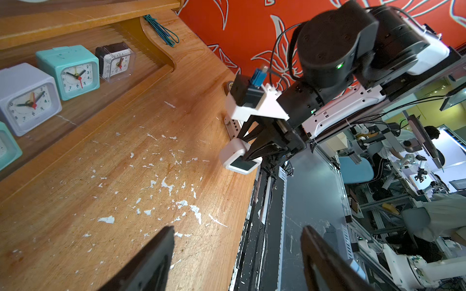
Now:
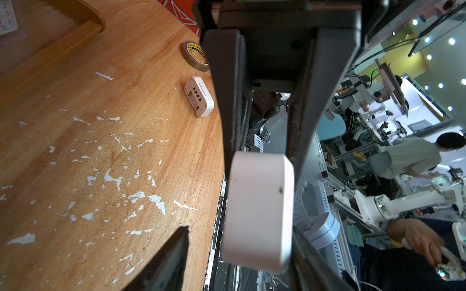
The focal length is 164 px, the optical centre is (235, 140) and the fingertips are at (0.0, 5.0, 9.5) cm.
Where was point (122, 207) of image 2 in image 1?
[171, 210]
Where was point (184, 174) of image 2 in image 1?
[218, 192]
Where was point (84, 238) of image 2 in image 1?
[143, 229]
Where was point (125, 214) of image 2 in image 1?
[172, 217]
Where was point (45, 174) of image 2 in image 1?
[126, 173]
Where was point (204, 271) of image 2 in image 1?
[227, 287]
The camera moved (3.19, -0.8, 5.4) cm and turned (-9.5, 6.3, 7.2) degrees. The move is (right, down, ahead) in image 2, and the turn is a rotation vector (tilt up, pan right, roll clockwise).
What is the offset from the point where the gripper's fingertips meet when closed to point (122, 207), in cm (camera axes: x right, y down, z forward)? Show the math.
Match in image 1: (171, 210)
Lens distortion: small
With the camera's turn undone = (171, 210) rotated by (9.5, -6.3, -7.2) degrees = (161, 190)
Parallax in x = 161 - 122 = 39 px
Pixels from centre = 161 - 235 = -74 px
Depth = (focal length × move right - pixels from centre × move ahead) / parallax = (164 × 3.19 - (-74) × 5.4) / 39 = (523.16 - (-399.6)) / 39 = 922.76 / 39 = 23.7 cm
Right of the camera ≈ -16.4 cm
Down from the camera ≈ 9.1 cm
Offset = (right, down, depth) - fingertips = (-16.4, 9.1, 23.7) - (0.0, 5.0, 9.5) = (-16.4, 4.1, 14.2) cm
Is that point where the fingertips would close? no
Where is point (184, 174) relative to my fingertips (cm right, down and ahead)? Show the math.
Match in image 1: (218, 192)
Lens distortion: small
With the camera's turn undone = (218, 192) rotated by (9.5, -6.3, -7.2) degrees = (205, 167)
Parallax in x = 205 - 184 = 21 px
Pixels from centre = 205 - 235 = -30 px
Depth = (focal length × move right - pixels from centre × move ahead) / parallax = (164 × 3.19 - (-30) × 5.4) / 21 = (523.16 - (-162)) / 21 = 685.16 / 21 = 32.6 cm
Right of the camera ≈ -10.2 cm
Down from the camera ≈ 6.3 cm
Offset = (right, down, depth) - fingertips = (-10.2, 6.3, 32.6) - (0.0, 5.0, 9.5) = (-10.2, 1.3, 23.1) cm
Is that point where the fingertips would close? no
